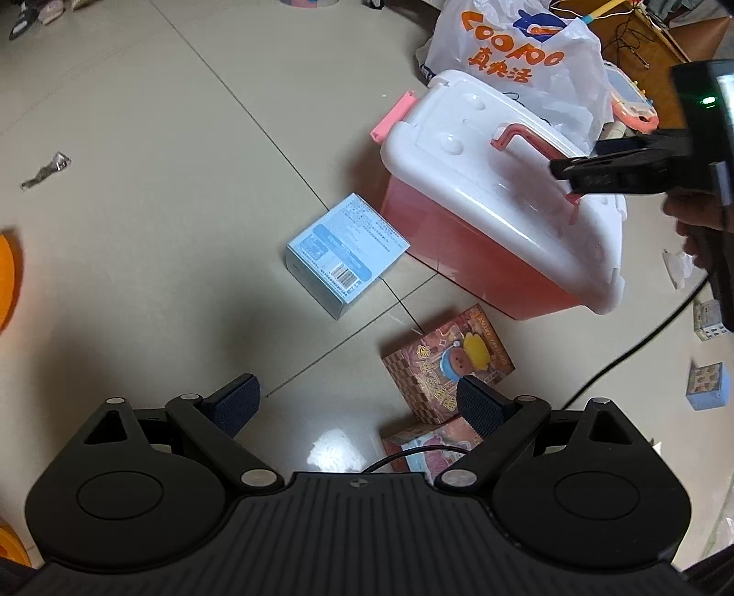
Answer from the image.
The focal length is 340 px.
Where along the depth axis is the surface at column 602, row 354, counting from the camera?
A) 430 mm
B) 197 mm
C) 942 mm
Answer: A)
Work out how far the surface at column 344, row 487 is from the camera's viewpoint.
A) 38 mm
B) 25 mm
C) 90 mm
D) 59 mm
Answer: D)
How far is the surface at column 475, row 182 from me, looking through this camera?
A) 135 mm
B) 265 mm
Answer: B)
Which is nearer to the camera, would you say: the surface at column 370, row 294 or the surface at column 182, row 30?
A) the surface at column 370, row 294
B) the surface at column 182, row 30
Answer: A)
Pick the nearer of the surface at column 147, row 216 and the surface at column 395, row 31.
A) the surface at column 395, row 31
B) the surface at column 147, row 216
Answer: B)
Estimate, in the real 3D scene, the distance from the surface at column 602, row 354 to the surface at column 182, row 30.
A) 1014 mm
B) 1441 mm
Answer: A)
